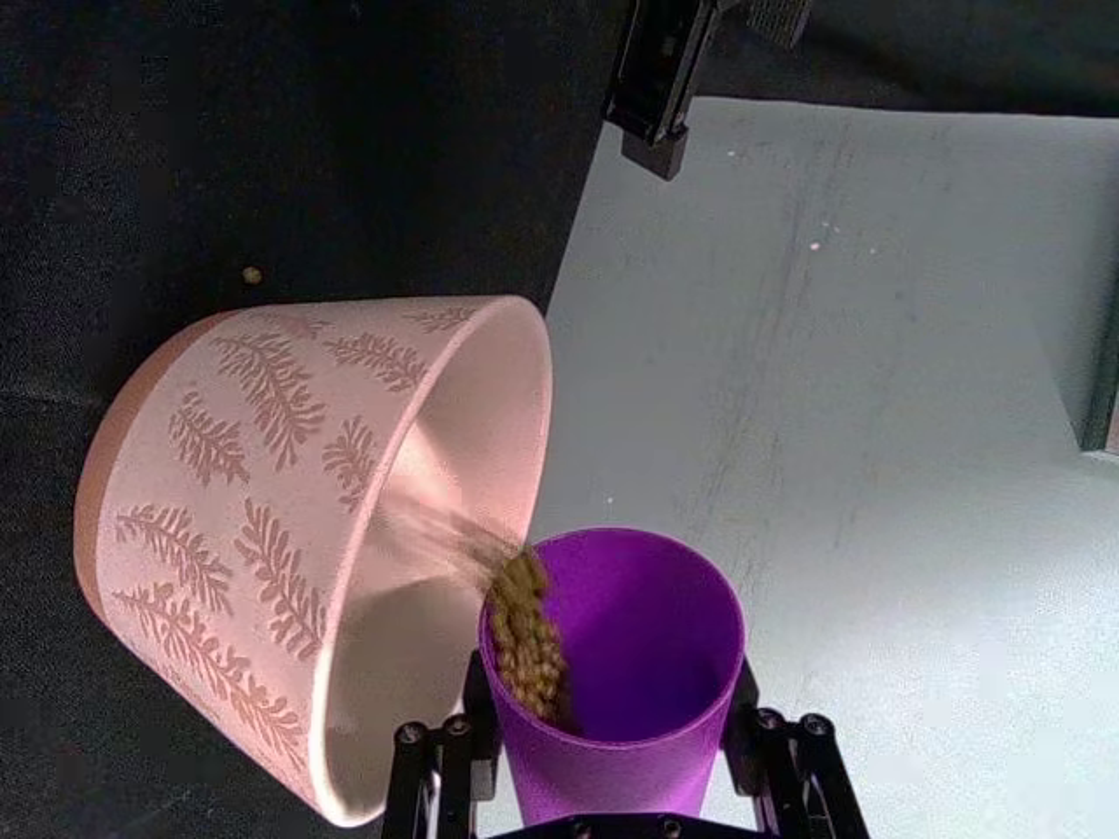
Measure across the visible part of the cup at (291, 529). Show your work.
Real size ≈ 9.9 cm
Endpoints: (214, 724), (383, 300)
Size in pixels = √((383 − 214)² + (724 − 300)²) = 456 px
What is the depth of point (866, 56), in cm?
66.2
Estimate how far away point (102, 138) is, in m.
0.14
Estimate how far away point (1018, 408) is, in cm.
68.4
